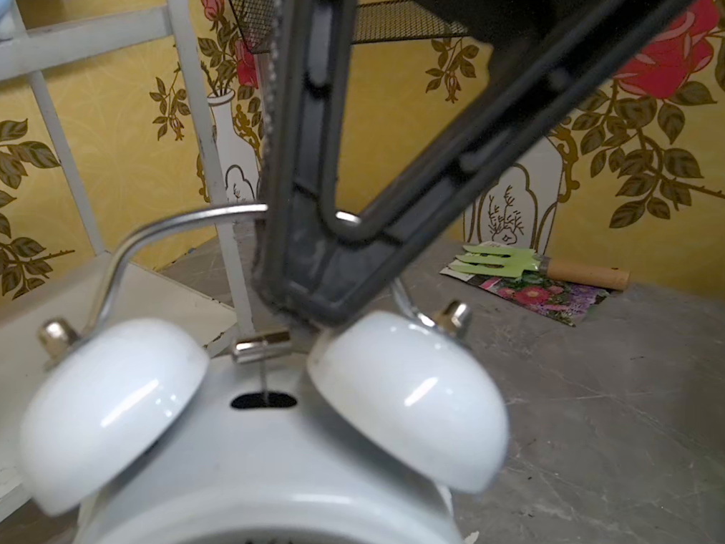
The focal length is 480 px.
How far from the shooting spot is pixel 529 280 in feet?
2.044

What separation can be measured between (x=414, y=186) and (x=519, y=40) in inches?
1.29

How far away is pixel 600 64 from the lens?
75mm

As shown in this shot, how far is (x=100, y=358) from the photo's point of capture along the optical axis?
2.60 inches

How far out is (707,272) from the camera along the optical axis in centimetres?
64.6

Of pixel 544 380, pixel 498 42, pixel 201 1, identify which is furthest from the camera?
pixel 201 1

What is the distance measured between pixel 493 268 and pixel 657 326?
17.4cm

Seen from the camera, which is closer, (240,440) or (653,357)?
(240,440)

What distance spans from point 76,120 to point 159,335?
2.261 ft

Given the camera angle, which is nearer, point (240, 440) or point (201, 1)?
point (240, 440)

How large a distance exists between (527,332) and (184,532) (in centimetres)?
52.7

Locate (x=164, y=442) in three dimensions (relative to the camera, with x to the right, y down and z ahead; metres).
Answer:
(-0.031, 0.025, 0.069)

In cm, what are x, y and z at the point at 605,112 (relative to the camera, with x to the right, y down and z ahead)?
(27.2, -17.0, 64.5)

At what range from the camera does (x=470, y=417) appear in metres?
0.070

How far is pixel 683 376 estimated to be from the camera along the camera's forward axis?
1.595ft

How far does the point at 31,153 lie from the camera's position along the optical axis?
57.6cm

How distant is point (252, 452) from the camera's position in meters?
0.065

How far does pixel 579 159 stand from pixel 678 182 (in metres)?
0.104

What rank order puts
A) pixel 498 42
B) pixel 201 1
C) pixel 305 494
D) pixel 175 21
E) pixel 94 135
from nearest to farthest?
pixel 305 494
pixel 498 42
pixel 175 21
pixel 94 135
pixel 201 1

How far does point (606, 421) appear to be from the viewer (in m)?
0.444

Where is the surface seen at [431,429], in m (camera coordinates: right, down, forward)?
(0.009, 0.020, 0.067)

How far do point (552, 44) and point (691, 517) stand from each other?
403 millimetres

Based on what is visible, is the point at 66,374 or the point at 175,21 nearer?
the point at 66,374
